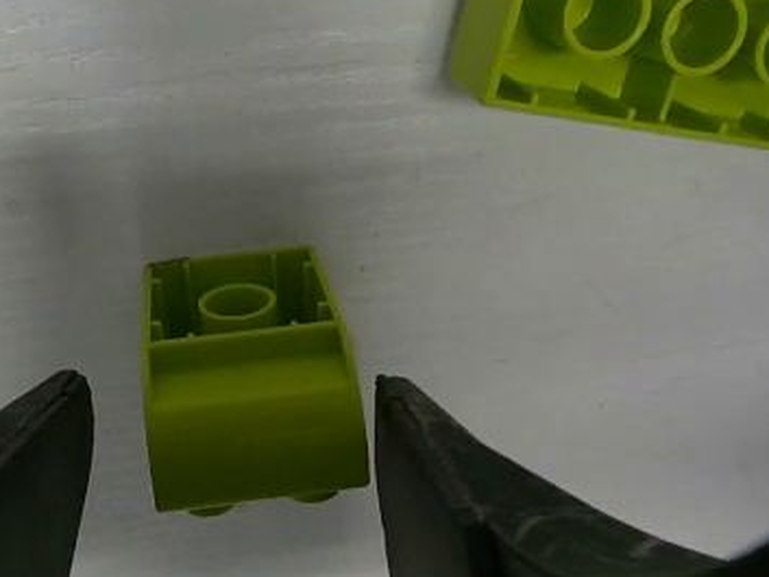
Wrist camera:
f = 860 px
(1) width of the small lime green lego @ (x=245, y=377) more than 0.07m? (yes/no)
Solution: no
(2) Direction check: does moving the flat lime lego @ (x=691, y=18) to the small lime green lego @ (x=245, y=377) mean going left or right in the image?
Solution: left
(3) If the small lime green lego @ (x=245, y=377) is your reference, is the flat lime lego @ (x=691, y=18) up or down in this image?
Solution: up
